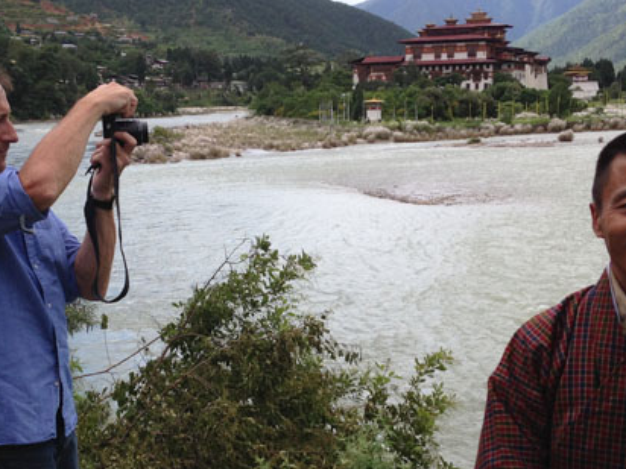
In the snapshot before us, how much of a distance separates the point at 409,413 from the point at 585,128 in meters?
34.8

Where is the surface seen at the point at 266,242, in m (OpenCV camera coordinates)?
(-0.24, 0.04, 4.02)

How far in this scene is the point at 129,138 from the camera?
168 cm

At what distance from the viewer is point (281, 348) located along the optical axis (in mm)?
3648

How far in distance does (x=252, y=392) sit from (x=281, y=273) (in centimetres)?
62

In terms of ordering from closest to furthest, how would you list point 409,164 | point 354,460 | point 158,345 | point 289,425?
1. point 354,460
2. point 289,425
3. point 158,345
4. point 409,164

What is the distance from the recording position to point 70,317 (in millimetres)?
6332

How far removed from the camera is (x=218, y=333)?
3.92 metres

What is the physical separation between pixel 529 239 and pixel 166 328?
8076 mm

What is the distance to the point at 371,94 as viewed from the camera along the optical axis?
47895mm

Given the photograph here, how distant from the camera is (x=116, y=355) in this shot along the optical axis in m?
6.14

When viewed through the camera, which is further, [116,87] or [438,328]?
[438,328]

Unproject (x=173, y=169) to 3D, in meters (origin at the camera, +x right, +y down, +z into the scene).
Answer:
(-4.20, -1.98, 22.92)

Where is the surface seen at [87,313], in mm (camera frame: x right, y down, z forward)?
(-1983, 693, 6688)

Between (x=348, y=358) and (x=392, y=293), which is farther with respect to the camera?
(x=392, y=293)

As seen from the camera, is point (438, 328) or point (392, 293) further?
point (392, 293)

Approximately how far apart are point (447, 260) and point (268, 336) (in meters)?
6.47

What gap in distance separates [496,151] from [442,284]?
725 inches

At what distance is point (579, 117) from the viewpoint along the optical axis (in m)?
39.2

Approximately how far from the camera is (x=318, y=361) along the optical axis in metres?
3.91

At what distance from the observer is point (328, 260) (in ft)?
32.7

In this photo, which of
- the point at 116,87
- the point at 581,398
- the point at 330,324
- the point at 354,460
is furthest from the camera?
the point at 330,324

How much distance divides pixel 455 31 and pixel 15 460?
203 ft
